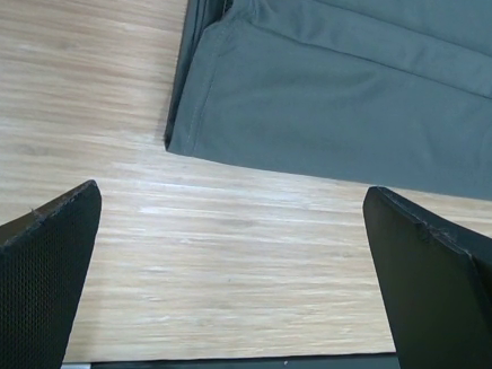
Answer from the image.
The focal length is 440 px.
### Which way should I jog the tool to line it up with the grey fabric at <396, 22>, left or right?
right

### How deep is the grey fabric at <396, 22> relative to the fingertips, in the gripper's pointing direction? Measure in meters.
0.197

